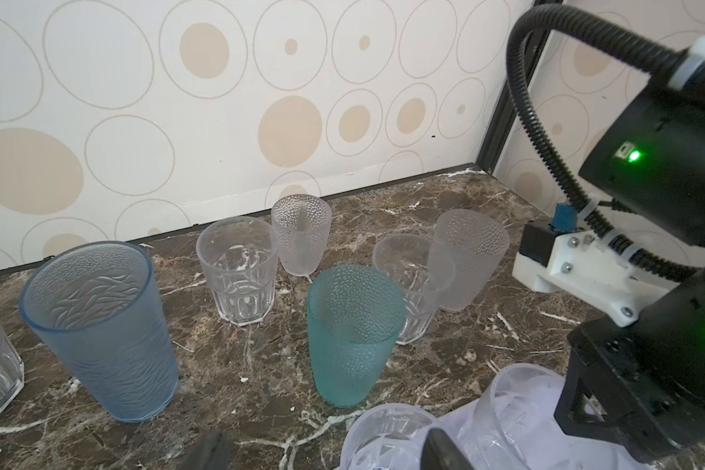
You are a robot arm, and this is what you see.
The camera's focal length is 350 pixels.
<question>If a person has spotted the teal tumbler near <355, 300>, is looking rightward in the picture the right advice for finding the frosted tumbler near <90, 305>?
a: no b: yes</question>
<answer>a</answer>
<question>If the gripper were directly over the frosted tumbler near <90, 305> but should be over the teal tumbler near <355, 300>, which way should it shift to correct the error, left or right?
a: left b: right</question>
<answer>b</answer>
